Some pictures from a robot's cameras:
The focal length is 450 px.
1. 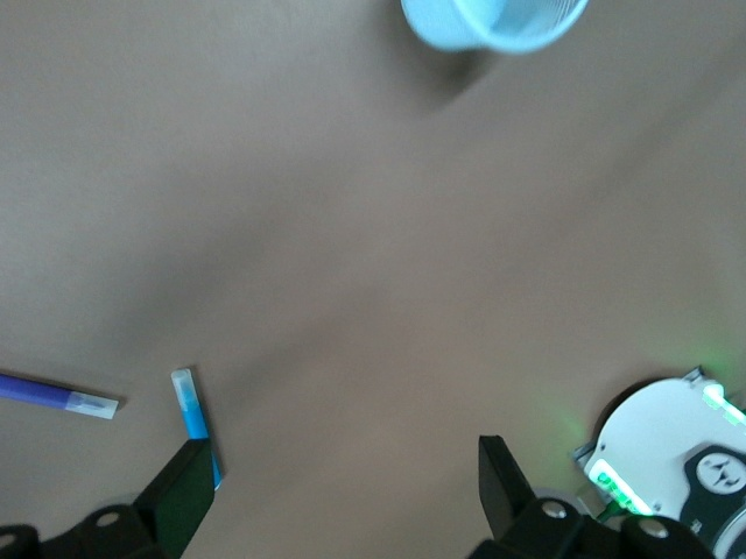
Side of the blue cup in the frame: right.
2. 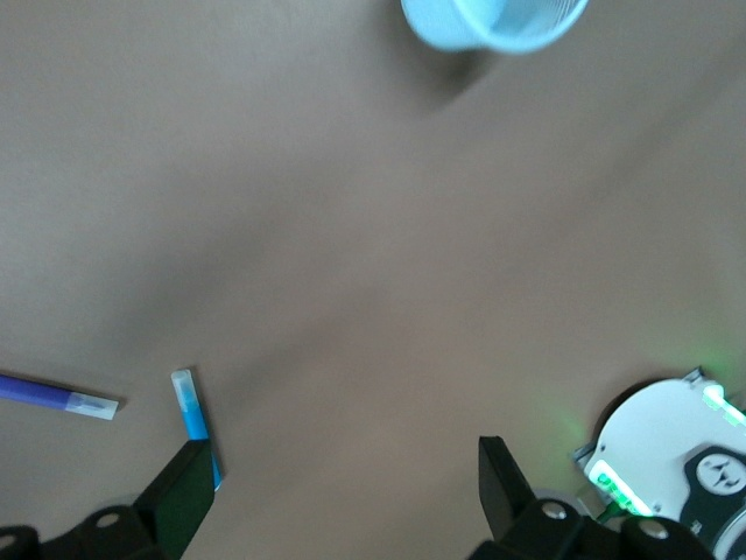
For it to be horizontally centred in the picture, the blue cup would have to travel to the left.
